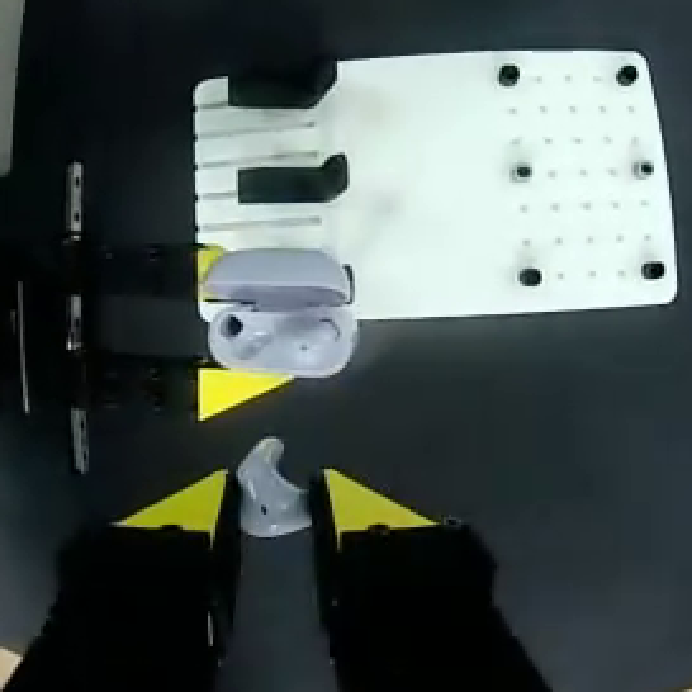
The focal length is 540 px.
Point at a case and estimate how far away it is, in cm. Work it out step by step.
Pixel: (275, 325)
Edge pixels: (211, 313), (353, 313)
Size in pixels = 353 - 211 = 142 px
True size ~ 4.9 cm
Depth = focal length * true size / size in pixels = 540 * 4.9 / 142 = 18.6 cm
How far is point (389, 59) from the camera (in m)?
0.303
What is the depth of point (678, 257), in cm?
26.8
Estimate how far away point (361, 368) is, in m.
0.314
